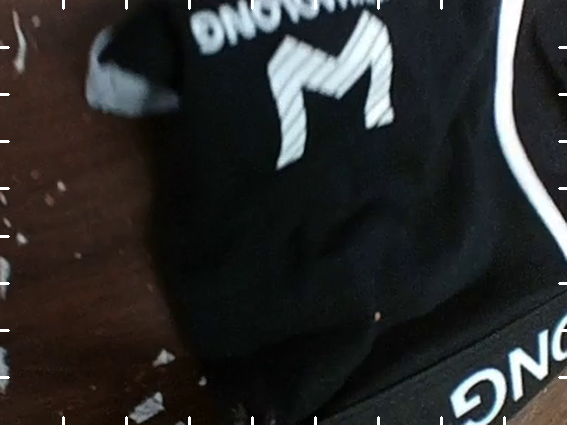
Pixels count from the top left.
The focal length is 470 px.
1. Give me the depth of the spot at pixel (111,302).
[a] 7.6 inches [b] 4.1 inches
[b]
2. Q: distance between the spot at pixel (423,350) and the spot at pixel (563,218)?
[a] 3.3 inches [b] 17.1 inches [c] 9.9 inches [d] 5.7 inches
[a]
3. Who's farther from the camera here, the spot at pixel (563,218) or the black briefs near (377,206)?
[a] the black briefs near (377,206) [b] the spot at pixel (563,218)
[b]
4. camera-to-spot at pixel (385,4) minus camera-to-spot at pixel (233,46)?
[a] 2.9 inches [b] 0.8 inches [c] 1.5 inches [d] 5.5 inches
[b]
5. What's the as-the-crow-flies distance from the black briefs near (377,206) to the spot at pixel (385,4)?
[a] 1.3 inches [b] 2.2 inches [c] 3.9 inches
[b]
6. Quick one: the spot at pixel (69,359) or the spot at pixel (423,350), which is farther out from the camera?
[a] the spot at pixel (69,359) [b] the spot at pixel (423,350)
[b]
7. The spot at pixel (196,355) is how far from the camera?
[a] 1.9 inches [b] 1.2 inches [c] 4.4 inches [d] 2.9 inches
[c]
